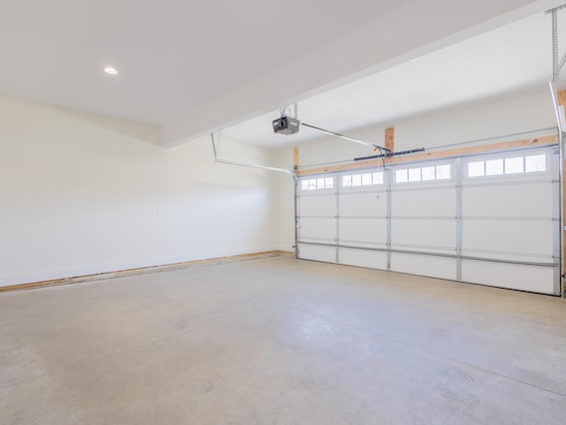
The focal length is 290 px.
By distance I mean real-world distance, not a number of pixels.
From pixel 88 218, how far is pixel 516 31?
21.2ft

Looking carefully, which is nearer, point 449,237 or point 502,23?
point 502,23

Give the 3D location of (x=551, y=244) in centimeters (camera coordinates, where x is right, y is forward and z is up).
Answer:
(400, 435, -48)

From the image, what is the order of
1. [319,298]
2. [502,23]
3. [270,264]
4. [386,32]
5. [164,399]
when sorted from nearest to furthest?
[164,399] → [502,23] → [386,32] → [319,298] → [270,264]

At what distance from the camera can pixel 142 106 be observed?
480 centimetres

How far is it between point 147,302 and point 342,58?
150 inches

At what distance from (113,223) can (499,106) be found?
23.1ft

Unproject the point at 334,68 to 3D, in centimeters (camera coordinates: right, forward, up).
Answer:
(53, 296, 149)

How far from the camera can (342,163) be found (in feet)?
22.5

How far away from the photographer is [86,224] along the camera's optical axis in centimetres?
498

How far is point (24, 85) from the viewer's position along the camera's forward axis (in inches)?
154

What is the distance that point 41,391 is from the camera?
6.15 ft

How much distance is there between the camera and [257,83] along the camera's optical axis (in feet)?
12.6

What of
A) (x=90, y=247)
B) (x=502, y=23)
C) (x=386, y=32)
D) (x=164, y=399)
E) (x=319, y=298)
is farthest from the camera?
(x=90, y=247)

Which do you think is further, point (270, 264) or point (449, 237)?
point (270, 264)

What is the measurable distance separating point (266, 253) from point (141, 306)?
14.9 ft

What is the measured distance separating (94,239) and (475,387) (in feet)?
18.7

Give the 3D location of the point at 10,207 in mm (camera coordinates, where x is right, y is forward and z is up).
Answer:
(-4197, 4288, 75)

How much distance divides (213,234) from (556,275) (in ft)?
20.6

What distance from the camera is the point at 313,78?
3150 mm

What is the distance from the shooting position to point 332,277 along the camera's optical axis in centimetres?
548

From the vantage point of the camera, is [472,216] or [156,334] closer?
[156,334]

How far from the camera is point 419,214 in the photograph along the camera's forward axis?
5647mm
